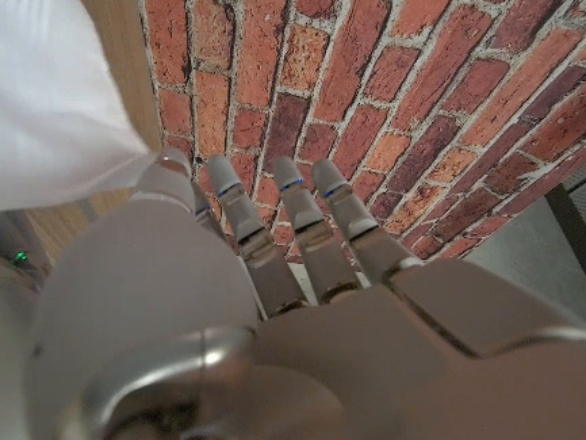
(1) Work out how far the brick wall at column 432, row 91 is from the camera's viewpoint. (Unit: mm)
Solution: Around 537 millimetres
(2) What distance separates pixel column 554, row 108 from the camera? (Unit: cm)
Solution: Around 58 centimetres
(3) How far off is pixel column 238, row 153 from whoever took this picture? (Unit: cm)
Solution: Around 63 centimetres
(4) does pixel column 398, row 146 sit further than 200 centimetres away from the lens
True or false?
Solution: False
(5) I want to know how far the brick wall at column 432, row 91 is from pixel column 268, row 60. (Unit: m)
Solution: Around 0.27 metres
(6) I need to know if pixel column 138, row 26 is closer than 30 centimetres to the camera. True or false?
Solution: False
